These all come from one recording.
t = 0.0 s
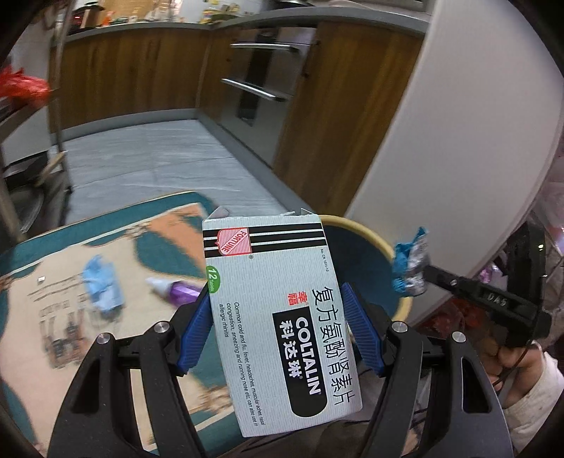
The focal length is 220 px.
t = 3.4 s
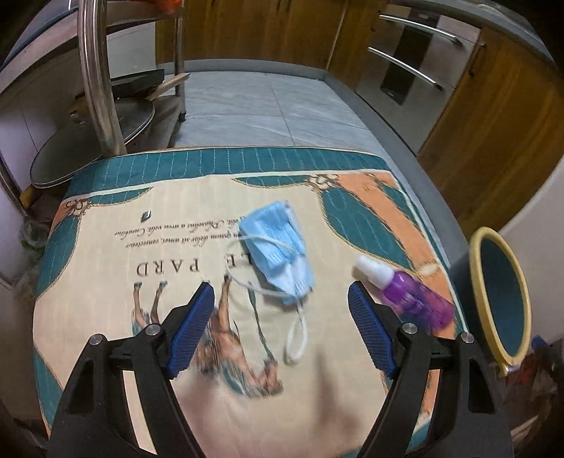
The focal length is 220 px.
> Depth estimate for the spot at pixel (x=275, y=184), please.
The range from the camera to the spot at pixel (x=275, y=184) is 0.250 m.
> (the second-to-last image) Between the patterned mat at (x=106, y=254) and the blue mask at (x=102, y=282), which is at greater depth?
Comparing the patterned mat at (x=106, y=254) with the blue mask at (x=102, y=282), the object at greater depth is the patterned mat.
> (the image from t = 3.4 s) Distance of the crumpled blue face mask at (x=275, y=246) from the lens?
The depth of the crumpled blue face mask at (x=275, y=246) is 0.175 m.
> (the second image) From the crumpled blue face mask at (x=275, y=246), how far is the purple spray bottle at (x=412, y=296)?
The estimated distance from the purple spray bottle at (x=412, y=296) to the crumpled blue face mask at (x=275, y=246) is 0.136 m.
